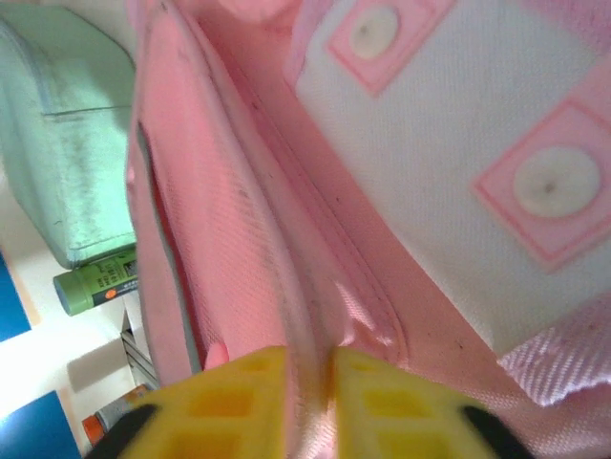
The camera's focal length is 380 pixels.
Which of the surface at (94, 314) and the surface at (120, 226) is at the front, depth-wise? Use a full sentence.
Of the surface at (94, 314) and the surface at (120, 226), the one in front from the camera's view is the surface at (120, 226).

How much distance separates the camera from the surface at (129, 84)? Use a full sentence.
The image puts the surface at (129, 84) at a depth of 0.362 meters.

How far away from the viewer does the surface at (105, 413) sit? Use a full sentence.
From the lens, the surface at (105, 413) is about 0.625 meters away.

